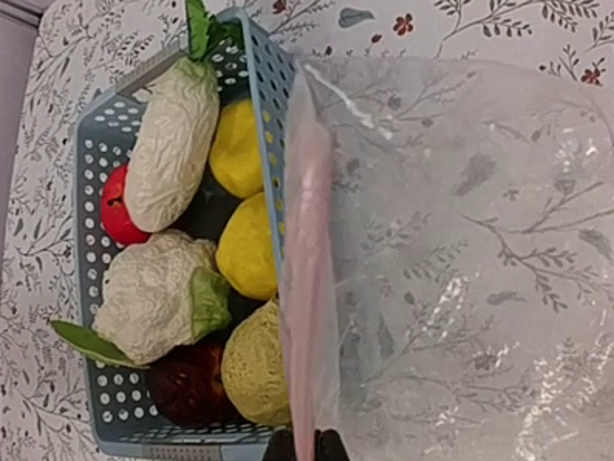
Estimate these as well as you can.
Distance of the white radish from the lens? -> around 33.6 cm
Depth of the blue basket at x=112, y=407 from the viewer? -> around 38.8 cm
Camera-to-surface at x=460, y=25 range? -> around 33.3 cm
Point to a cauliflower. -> x=155, y=294
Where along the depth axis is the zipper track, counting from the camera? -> This photo doesn't show any zipper track.
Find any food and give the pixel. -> x=248, y=248
